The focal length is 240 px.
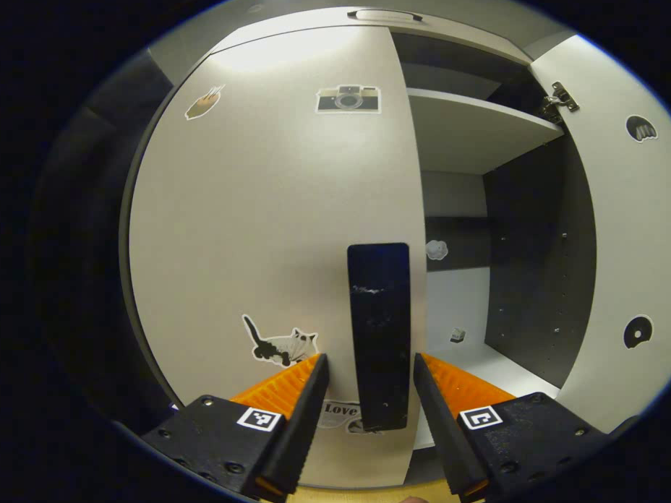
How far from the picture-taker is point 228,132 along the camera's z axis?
0.143m

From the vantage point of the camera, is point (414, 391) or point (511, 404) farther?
point (414, 391)

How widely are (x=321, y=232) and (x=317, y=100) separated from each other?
0.116 meters

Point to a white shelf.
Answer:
(480, 129)

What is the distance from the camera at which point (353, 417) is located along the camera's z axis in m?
0.141

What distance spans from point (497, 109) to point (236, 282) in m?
0.261

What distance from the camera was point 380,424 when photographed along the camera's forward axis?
113mm

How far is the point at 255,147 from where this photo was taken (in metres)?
0.141

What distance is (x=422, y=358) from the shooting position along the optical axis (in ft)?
0.387

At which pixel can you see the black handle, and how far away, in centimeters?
(379,330), 11.5 centimeters

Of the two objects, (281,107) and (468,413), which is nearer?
(468,413)

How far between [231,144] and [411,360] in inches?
8.15

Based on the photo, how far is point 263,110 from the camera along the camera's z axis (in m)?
0.141

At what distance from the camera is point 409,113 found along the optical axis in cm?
13.7

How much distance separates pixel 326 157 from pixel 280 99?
77 mm

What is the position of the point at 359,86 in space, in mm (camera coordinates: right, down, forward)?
(12, -149, 138)

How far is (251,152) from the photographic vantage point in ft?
0.464

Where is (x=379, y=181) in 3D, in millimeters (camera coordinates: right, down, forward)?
(26, -51, 138)
